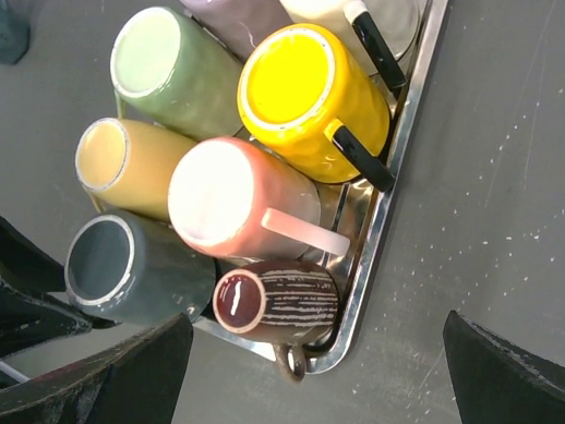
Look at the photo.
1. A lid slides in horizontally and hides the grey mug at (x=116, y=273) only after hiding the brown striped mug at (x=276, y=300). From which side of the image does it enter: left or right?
right
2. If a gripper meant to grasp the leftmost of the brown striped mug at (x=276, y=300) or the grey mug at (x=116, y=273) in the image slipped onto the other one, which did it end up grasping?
the brown striped mug
